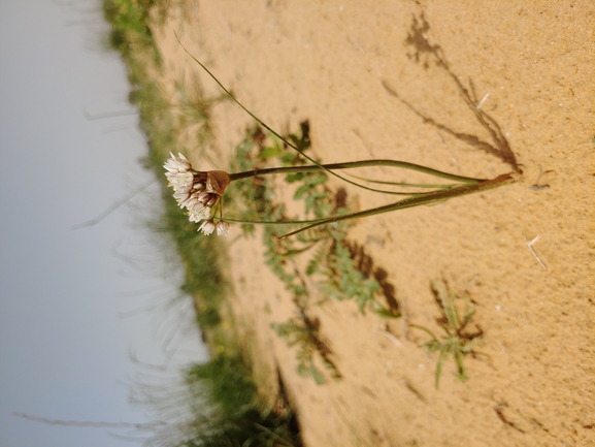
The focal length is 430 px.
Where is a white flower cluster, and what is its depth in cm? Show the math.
Position in the image: (196, 193)
Opposite edges: (170, 152), (226, 235)
Span in pixels = √((226 − 170)² + (235 − 152)²) = 100 px
True span ≈ 4.1 cm
Distance = focal length × true span / span in pixels = 430 × 4.1 / 100 = 17.6 cm
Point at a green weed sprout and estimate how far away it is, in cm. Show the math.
Position in the image: (215, 182)
Opposite edges: (168, 179), (511, 182)
Span in pixels = √((511 − 168)² + (182 − 179)²) = 343 px
True span ≈ 14.1 cm
Distance = focal length × true span / span in pixels = 430 × 14.1 / 343 = 17.7 cm
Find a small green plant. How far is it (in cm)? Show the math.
Position in the image: (452, 331)
Opposite edges: (444, 283), (457, 378)
Span in pixels = √((457 − 444)² + (378 − 283)²) = 96 px
True span ≈ 5.8 cm
Distance = focal length × true span / span in pixels = 430 × 5.8 / 96 = 26.0 cm
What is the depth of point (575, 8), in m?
0.188
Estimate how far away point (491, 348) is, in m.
0.250
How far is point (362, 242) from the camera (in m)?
0.318
